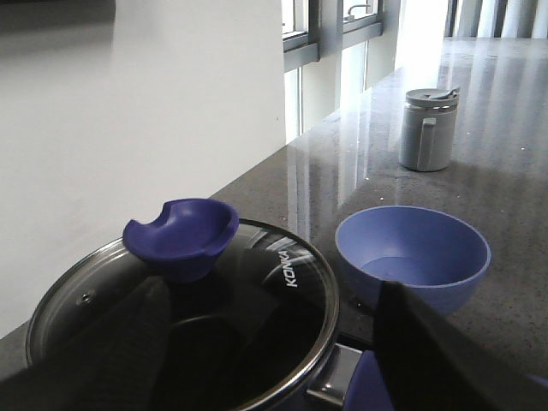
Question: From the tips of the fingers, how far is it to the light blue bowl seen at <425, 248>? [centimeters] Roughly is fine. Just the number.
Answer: 41

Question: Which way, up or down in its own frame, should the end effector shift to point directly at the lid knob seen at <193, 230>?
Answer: down

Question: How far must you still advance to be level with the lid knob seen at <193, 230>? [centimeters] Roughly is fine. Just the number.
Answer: 12

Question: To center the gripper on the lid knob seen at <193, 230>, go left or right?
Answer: left

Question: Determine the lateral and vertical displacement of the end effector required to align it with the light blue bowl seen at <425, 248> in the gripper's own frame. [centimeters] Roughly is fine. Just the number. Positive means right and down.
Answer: 18, 16

